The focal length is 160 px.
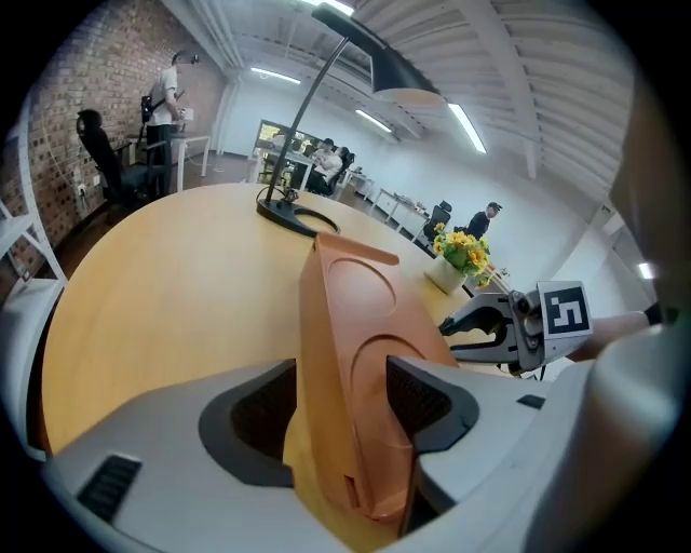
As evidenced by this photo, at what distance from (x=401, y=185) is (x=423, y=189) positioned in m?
0.838

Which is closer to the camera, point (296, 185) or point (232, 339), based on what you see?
point (232, 339)

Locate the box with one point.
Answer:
[356, 325]

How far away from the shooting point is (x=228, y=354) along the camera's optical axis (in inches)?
5.06

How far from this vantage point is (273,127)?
11.786ft

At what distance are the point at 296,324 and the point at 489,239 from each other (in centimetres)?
402.6

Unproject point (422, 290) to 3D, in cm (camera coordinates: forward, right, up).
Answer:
(41.4, 20.8, -4.6)

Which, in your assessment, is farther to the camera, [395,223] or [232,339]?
[395,223]

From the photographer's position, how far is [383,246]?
0.529 m

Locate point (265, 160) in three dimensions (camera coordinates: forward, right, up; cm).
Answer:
(287.9, -172.4, 242.2)

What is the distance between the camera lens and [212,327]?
0.454 ft

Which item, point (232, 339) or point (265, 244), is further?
point (265, 244)

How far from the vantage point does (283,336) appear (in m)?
0.169

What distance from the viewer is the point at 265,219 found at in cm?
33.6

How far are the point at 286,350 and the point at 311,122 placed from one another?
19.111 ft

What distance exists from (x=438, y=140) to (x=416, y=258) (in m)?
4.993

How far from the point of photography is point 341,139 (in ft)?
14.398

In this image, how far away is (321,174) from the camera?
7.814 feet
